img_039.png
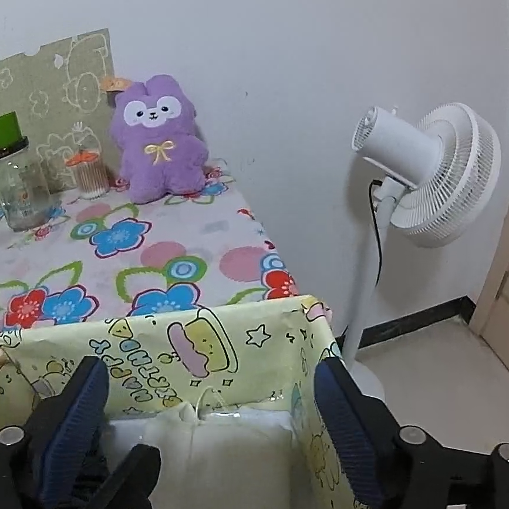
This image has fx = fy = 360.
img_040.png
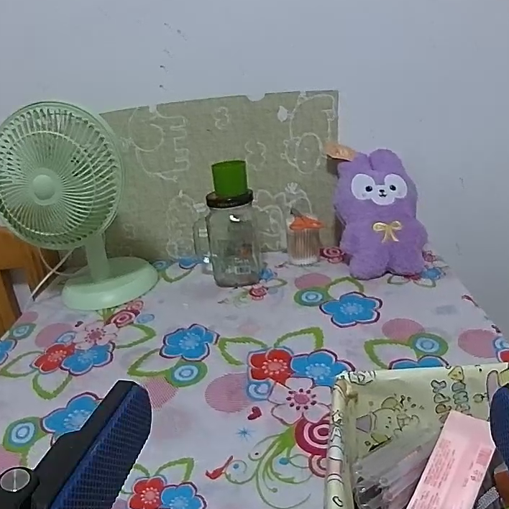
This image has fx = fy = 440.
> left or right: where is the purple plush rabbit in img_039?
left
